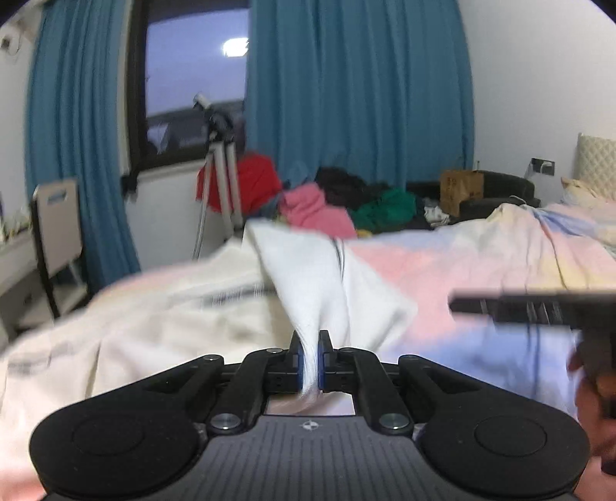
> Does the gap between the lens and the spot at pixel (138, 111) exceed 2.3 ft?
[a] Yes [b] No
a
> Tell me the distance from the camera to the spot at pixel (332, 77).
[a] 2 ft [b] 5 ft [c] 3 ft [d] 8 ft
b
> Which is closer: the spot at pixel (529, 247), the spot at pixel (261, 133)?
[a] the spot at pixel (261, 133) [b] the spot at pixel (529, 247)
b
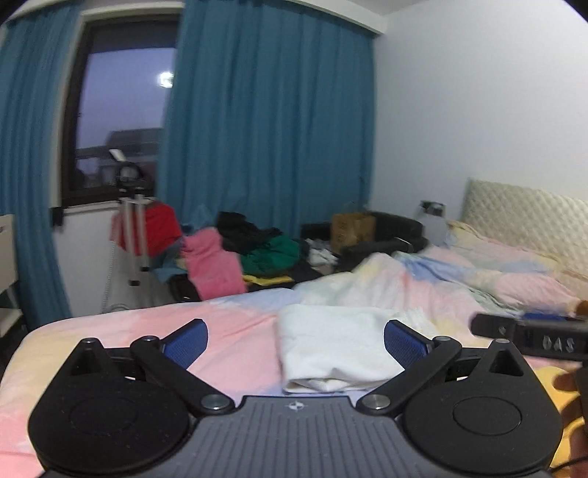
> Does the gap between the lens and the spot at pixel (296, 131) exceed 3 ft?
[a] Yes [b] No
a
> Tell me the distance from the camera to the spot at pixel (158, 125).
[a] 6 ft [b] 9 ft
a
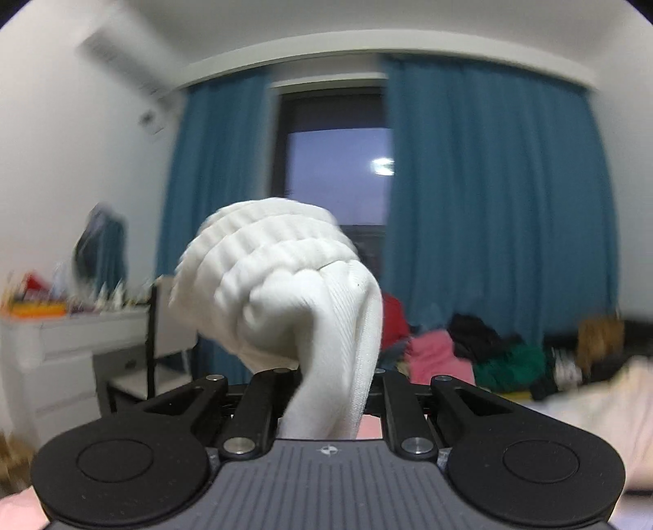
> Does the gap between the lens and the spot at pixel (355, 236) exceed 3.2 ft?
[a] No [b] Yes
b
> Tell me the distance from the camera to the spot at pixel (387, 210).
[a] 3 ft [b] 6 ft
b
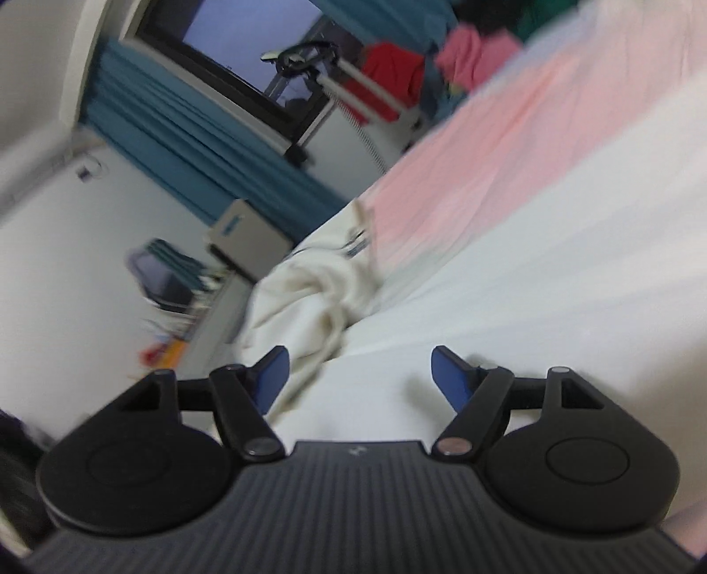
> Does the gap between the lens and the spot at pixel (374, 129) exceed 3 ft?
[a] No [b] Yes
b
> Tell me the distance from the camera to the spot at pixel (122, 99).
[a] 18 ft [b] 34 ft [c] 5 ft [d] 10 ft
c
